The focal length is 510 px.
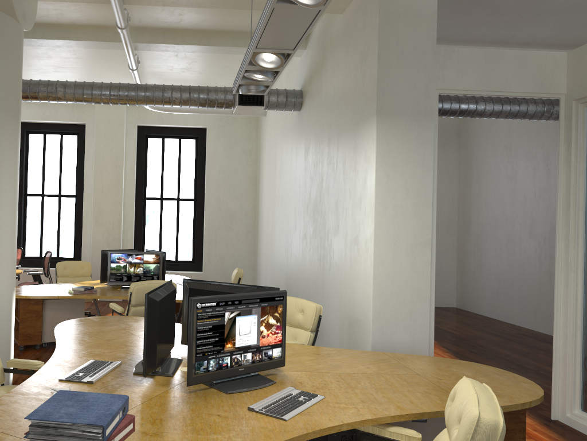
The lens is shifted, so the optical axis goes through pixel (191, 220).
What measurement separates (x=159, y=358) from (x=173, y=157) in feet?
53.7

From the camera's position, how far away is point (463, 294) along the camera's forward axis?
11.4m

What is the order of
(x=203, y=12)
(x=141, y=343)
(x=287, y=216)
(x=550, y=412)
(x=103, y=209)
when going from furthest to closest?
(x=103, y=209), (x=287, y=216), (x=203, y=12), (x=550, y=412), (x=141, y=343)

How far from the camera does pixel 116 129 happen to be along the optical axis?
1125cm

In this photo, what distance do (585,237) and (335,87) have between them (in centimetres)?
287

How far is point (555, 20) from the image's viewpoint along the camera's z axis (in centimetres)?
646

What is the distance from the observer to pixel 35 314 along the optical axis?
669 cm

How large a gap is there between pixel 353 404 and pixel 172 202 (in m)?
16.6

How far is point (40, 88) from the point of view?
7.34 m

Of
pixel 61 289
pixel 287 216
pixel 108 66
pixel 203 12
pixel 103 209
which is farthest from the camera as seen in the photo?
pixel 103 209

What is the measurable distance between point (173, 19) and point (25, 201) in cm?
650

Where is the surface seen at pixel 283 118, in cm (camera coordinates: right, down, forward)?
(158, -176, 880)

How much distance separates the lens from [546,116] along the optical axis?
7639 millimetres

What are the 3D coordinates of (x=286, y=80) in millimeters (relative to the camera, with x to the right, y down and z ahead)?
(1609, -2366, 8615)

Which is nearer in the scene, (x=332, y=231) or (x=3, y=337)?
(x=3, y=337)

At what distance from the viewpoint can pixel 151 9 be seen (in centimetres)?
648

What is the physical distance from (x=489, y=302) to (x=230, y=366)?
31.1ft

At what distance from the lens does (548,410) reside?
4.96 m

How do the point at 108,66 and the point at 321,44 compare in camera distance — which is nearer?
the point at 321,44

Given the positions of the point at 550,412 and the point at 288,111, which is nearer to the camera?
the point at 550,412

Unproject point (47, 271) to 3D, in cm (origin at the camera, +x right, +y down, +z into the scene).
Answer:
(-262, 92, 926)

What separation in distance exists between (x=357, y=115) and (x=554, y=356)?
2.90 meters

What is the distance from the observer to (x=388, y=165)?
4668 mm
